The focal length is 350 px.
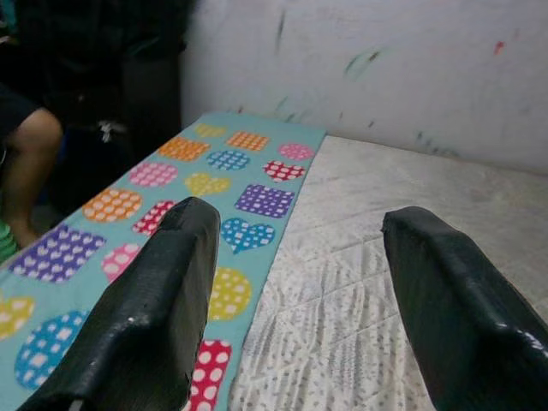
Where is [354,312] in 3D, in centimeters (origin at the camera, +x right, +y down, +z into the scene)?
(14.7, 20.0, 63.4)

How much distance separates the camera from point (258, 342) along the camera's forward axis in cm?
56.4

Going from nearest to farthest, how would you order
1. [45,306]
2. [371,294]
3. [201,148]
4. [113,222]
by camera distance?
[45,306]
[371,294]
[113,222]
[201,148]

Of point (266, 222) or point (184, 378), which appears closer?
point (184, 378)

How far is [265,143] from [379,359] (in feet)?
2.729

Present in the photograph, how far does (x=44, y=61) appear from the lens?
1.127 meters

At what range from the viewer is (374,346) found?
0.577 m

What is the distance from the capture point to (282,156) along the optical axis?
115.5 centimetres

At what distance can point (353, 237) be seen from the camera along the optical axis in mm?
828

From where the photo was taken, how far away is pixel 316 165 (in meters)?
1.139

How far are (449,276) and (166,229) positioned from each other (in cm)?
6.0

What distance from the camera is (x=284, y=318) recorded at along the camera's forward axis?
610mm

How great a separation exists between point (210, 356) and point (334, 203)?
21.53 inches

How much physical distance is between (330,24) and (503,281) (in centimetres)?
134.5

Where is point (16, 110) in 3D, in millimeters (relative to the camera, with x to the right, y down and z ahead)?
(-691, -247, 940)

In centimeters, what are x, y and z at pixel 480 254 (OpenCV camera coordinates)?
(4.2, 1.1, 7.1)

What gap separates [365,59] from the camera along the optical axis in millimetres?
1258

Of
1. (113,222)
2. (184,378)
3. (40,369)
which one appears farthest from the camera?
(113,222)

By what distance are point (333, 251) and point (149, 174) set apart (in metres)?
0.549

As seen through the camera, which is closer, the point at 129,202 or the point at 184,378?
the point at 184,378

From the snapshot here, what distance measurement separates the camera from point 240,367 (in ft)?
1.719

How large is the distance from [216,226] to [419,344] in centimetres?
5.8

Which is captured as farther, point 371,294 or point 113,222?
point 113,222
